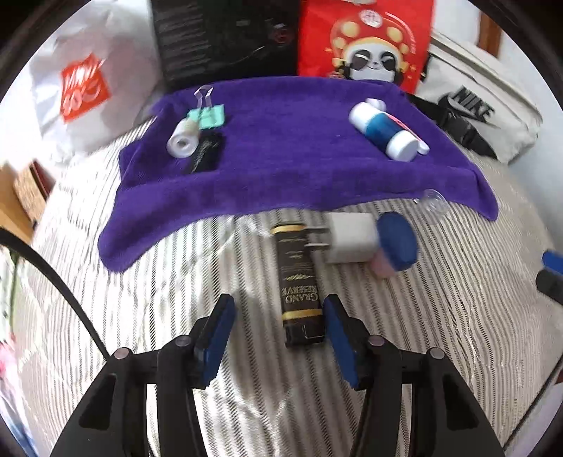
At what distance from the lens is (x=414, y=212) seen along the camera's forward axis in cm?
16.5

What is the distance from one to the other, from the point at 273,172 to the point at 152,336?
5.44 inches

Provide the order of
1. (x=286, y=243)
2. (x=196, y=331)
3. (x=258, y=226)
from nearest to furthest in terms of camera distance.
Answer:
(x=196, y=331) < (x=286, y=243) < (x=258, y=226)

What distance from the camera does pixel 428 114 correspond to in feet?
0.897

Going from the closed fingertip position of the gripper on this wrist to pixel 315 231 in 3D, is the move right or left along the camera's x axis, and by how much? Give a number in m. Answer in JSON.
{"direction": "right", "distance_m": 0.026}

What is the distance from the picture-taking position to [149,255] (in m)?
0.147

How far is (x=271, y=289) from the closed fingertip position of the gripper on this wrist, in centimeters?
0.9

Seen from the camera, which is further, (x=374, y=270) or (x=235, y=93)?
(x=235, y=93)

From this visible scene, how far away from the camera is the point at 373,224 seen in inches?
4.98

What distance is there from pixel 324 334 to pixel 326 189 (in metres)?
0.095

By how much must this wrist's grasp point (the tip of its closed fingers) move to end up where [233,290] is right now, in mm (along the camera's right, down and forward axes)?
(-28, -5, 5)

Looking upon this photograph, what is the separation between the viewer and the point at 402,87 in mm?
268

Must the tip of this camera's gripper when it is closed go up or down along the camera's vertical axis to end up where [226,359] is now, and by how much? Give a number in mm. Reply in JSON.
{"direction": "down", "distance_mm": 34}

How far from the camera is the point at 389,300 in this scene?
0.426ft

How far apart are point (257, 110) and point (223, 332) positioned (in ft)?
0.833

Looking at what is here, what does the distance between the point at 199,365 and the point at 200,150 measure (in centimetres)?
18.0

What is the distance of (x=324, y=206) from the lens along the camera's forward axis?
16.0cm

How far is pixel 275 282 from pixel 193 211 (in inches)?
3.08

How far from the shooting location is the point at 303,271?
0.129 meters

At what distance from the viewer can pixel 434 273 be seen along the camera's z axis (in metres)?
0.138

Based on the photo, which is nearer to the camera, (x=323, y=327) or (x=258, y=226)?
(x=323, y=327)

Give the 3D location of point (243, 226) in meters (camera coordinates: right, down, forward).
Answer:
(-0.025, -0.013, 0.158)

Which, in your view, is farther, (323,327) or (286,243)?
(286,243)

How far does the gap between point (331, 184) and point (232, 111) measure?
0.188 m

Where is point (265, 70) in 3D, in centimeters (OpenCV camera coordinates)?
(-1.9, -26.5, 25.0)

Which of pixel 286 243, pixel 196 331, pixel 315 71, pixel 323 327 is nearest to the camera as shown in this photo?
pixel 196 331

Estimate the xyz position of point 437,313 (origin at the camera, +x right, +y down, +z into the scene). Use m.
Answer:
(0.119, 0.051, 0.123)
